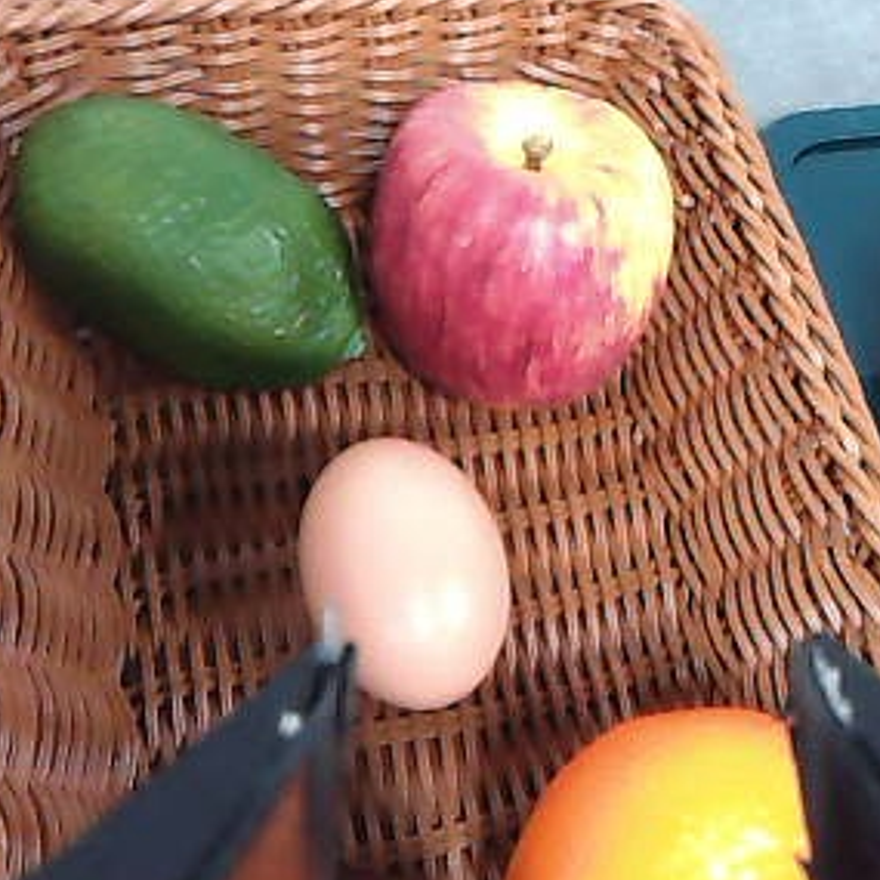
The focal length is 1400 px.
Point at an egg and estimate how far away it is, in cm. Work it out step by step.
Position in the image: (399, 532)
Edges: (332, 464), (480, 676)
Size in the image = √((480 − 332)² + (676 − 464)²) = 259 px
Actual size ≈ 5.5 cm
Distance from the camera = focal length × actual size / size in the image = 1400 × 5.5 / 259 = 29.7 cm
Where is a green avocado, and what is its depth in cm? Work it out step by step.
Position in the image: (165, 230)
Edges: (24, 143), (361, 350)
Size in the image = √((361 − 24)² + (350 − 143)²) = 395 px
Actual size ≈ 8.5 cm
Distance from the camera = focal length × actual size / size in the image = 1400 × 8.5 / 395 = 30.1 cm
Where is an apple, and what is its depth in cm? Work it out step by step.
Position in the image: (523, 220)
Edges: (521, 84), (521, 402)
Size in the image = 402 − 84 = 318 px
Actual size ≈ 7.4 cm
Distance from the camera = focal length × actual size / size in the image = 1400 × 7.4 / 318 = 32.6 cm
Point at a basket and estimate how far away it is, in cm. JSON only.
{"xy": [708, 514], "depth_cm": 33.9}
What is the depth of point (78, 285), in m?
0.309
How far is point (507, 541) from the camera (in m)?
0.340
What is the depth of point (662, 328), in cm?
36.0
